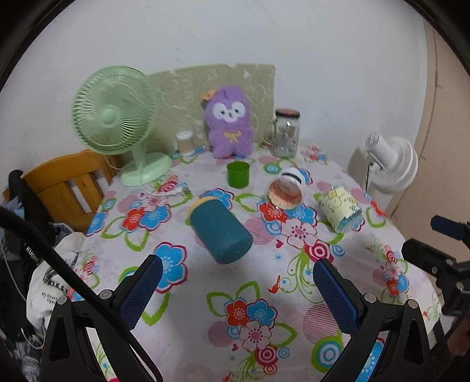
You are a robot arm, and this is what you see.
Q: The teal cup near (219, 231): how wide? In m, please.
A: roughly 0.065 m
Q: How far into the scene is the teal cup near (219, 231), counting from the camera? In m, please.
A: roughly 0.256 m
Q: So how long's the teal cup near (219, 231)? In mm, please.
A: roughly 116 mm
